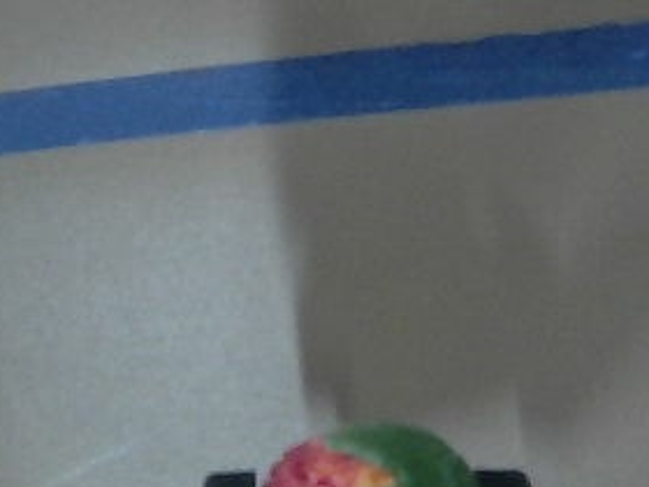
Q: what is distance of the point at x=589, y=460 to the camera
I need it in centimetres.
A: Its depth is about 18 cm.
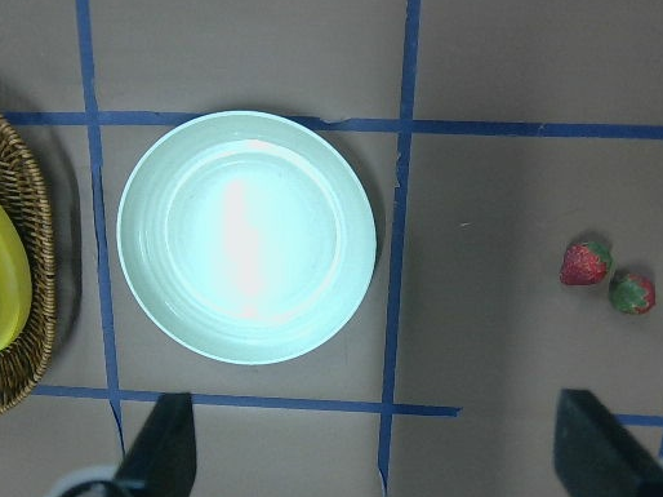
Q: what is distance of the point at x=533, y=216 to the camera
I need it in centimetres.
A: Its depth is about 46 cm.
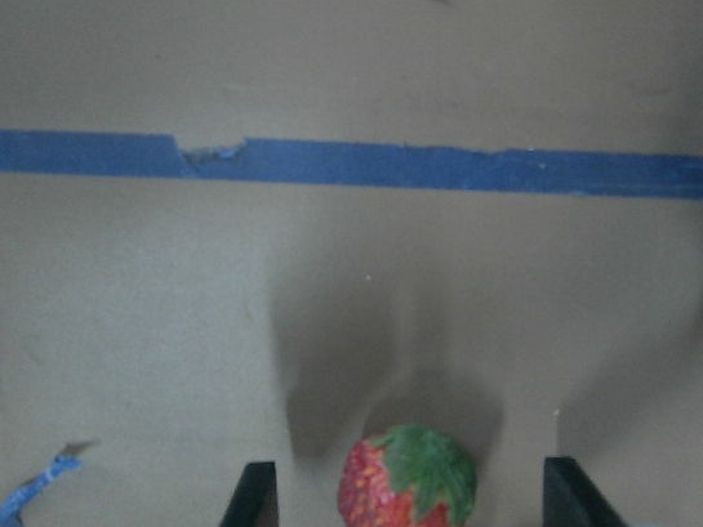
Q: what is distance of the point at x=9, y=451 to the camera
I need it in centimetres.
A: Its depth is about 16 cm.
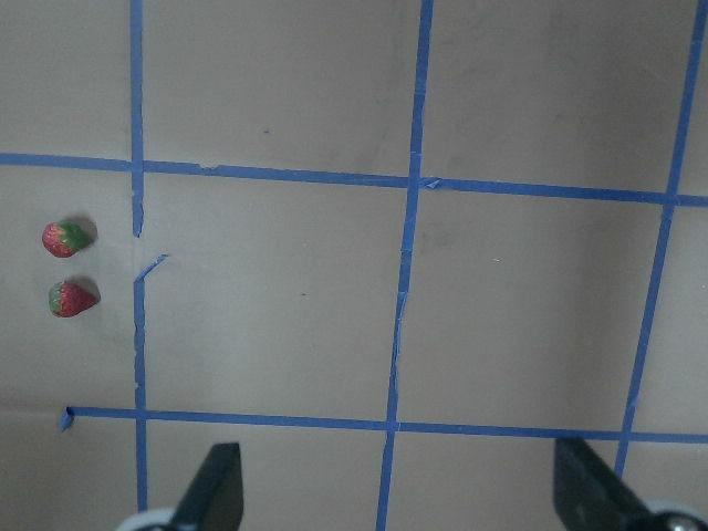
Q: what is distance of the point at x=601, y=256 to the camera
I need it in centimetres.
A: Its depth is about 47 cm.
